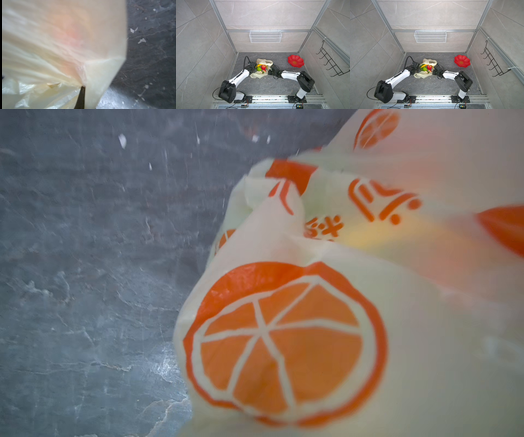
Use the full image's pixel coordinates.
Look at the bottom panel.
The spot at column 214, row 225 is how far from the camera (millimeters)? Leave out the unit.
187
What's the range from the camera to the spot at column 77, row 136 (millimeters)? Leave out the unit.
176
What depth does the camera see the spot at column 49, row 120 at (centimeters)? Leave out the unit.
17.4
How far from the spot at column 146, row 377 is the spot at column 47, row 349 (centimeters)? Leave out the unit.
8.9
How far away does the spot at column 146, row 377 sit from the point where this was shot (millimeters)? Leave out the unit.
173
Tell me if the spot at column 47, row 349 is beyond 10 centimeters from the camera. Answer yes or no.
Yes.
